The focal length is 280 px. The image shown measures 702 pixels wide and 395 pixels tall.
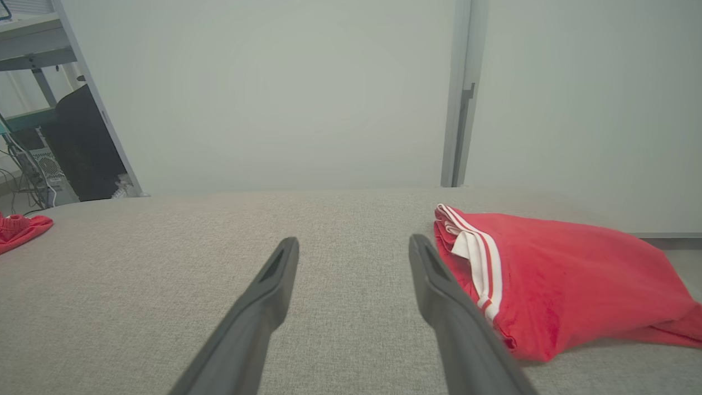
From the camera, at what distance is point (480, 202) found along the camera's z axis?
0.411 m

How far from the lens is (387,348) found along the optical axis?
0.212m

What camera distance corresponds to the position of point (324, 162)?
774mm

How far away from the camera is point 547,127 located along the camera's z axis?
0.666 m

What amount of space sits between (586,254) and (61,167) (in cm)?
163.0

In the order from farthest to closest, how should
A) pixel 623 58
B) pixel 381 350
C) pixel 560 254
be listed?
pixel 623 58 → pixel 560 254 → pixel 381 350

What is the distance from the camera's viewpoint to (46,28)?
0.661m

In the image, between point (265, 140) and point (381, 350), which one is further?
point (265, 140)

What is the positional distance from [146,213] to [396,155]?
1.851ft

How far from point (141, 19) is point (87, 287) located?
0.677m

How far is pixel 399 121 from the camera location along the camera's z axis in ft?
2.308

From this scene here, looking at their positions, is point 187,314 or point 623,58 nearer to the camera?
point 187,314

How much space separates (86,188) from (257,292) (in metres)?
1.567

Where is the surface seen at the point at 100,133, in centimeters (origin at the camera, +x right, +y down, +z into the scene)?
(-103.3, -26.5, 109.6)

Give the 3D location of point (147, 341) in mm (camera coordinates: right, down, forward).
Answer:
(-172, 121, 227)

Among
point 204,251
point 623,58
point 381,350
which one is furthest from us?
point 623,58

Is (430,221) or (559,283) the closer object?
(559,283)

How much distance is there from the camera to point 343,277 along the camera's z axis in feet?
0.915

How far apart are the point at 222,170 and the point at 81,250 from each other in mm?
489

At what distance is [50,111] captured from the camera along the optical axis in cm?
98.6

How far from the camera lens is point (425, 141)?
2.366 feet

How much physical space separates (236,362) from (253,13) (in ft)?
2.462

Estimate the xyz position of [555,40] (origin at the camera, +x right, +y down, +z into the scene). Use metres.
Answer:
(0.443, -0.340, 0.582)
